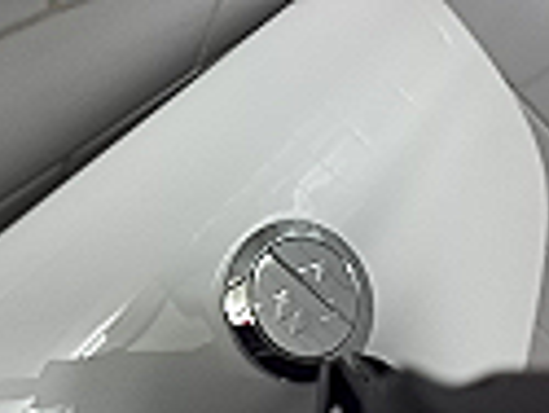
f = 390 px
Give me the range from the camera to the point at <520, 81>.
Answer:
11.7 in
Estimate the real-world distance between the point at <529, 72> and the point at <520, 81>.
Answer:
0.3 in
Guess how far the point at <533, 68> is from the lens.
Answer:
11.3 in
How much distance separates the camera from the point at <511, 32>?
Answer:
11.1 in
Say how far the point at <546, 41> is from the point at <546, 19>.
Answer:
0.6 in
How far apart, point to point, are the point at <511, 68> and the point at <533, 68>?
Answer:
0.6 in
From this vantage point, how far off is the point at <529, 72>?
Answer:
11.5 in
